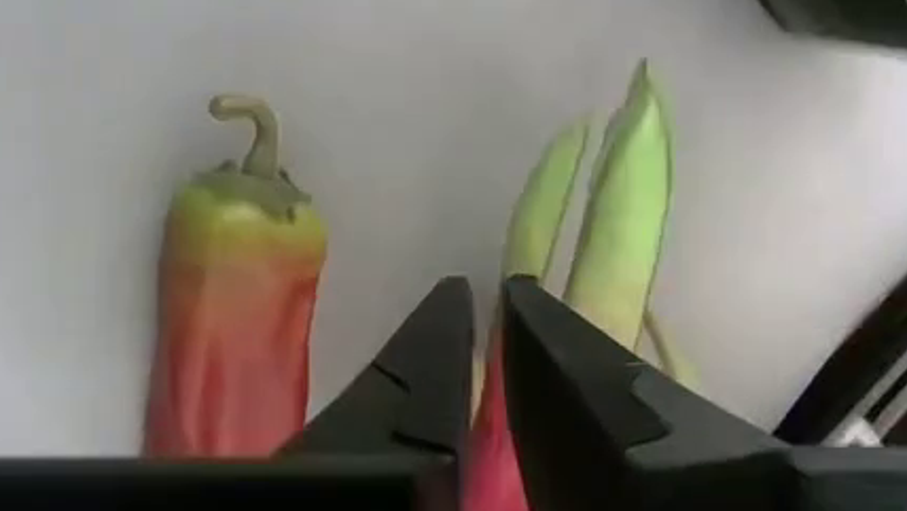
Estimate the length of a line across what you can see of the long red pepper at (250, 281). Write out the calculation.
Physical span: about 3.6 cm
Endpoints: (160, 272), (316, 288)
Span in pixels = sqrt((316 - 160)^2 + (288 - 272)^2) = 157 px
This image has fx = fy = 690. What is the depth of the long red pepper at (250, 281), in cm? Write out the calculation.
Depth = focal length * physical span / span in pixels = 690 * 3.6 / 157 = 15.8 cm
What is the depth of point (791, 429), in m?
0.25
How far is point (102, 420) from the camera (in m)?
0.18
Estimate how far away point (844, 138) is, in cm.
23.7
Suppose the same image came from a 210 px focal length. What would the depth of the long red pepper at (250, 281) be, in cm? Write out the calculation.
Depth = focal length * physical span / span in pixels = 210 * 3.6 / 157 = 4.8 cm
